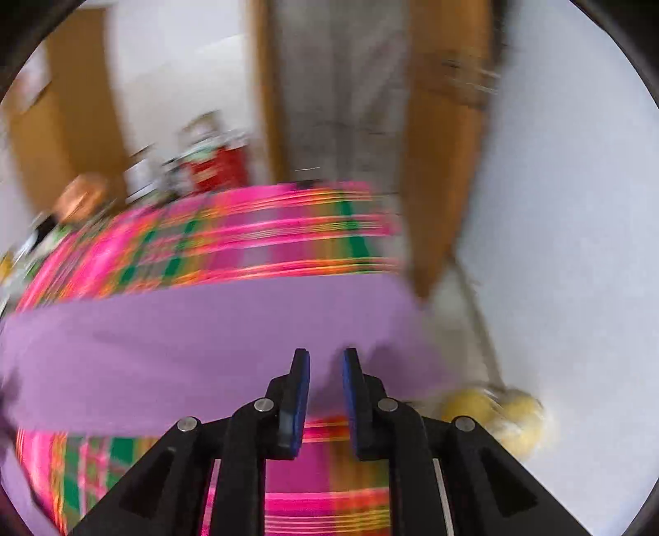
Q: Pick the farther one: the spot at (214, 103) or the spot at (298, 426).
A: the spot at (214, 103)
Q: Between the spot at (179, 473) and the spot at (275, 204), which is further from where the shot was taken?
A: the spot at (275, 204)
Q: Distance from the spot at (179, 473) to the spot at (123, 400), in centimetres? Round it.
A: about 16 cm
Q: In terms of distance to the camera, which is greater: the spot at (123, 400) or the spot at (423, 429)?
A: the spot at (123, 400)
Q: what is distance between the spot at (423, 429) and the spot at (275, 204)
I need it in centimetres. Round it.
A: about 32 cm
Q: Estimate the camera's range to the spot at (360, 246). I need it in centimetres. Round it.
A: about 25 cm
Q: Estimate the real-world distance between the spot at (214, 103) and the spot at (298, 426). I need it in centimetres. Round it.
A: about 158 cm
